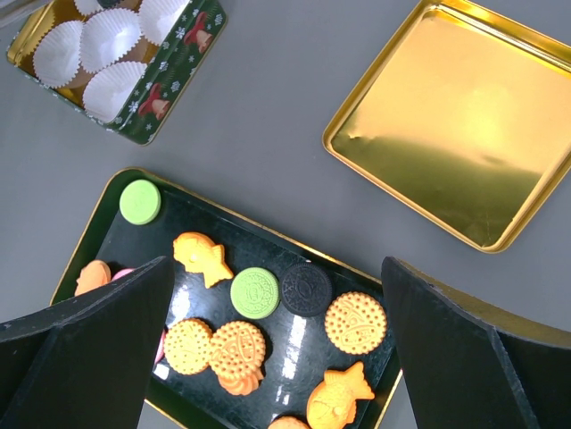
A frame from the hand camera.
Suppose I flip the picture like a mirror. Where does the green cookie at x=254, y=294 land relative to the white paper cup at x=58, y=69: left or right?
left
Turn the image a quarter turn anticlockwise: which of the white paper cup or the green cookie at x=254, y=294 is then nearer the left-hand edge?
the white paper cup
Sweeping sideways from the photo's centre, which direction gets you to the edge without ever passing the white paper cup, right or left?
right
If someone looked at this image through the back of the sheet, on which side of the green cookie at x=254, y=294 would they see the orange cookie at x=355, y=319, right or left?
left
